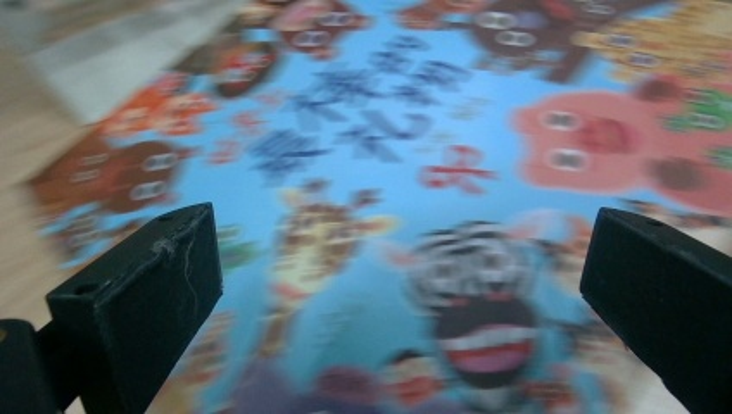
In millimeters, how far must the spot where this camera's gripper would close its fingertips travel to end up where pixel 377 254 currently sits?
49

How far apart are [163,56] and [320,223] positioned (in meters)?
0.215

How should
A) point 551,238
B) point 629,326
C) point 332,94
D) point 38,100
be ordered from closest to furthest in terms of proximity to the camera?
point 629,326 → point 551,238 → point 332,94 → point 38,100

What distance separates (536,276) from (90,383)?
14.5 centimetres

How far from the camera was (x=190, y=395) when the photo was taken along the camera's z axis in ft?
0.440

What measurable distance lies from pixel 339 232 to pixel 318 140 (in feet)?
0.197

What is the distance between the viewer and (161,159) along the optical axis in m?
0.204

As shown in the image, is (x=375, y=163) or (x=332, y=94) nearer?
(x=375, y=163)

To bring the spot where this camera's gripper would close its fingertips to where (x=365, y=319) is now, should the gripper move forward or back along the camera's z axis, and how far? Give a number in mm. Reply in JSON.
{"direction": "forward", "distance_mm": 32}

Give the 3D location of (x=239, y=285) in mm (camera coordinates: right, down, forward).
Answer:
(-53, 33, 156)

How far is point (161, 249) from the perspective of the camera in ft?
0.226

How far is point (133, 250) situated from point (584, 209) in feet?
0.565

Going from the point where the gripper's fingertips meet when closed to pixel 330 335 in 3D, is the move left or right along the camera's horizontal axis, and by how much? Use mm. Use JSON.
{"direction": "left", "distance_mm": 23}

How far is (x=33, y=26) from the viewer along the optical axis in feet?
1.087

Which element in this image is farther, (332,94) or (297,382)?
(332,94)

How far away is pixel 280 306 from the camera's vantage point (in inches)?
5.91

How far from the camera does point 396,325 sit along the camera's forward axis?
0.143 metres

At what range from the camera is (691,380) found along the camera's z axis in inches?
2.38

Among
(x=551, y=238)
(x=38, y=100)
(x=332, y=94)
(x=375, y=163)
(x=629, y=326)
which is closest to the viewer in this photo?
(x=629, y=326)

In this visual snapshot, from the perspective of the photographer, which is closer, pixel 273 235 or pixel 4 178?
pixel 273 235

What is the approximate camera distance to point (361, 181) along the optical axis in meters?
0.185

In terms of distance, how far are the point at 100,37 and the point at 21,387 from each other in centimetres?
36.1

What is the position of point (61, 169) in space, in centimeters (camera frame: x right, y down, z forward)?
(-17.2, -2.1, 20.9)

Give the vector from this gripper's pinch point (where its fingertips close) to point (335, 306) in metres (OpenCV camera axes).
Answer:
(-0.022, 0.032, 0.035)

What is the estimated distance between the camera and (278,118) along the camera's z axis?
21.7cm

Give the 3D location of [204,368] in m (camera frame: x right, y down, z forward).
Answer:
(-0.060, 0.060, 0.138)

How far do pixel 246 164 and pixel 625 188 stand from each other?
185 mm
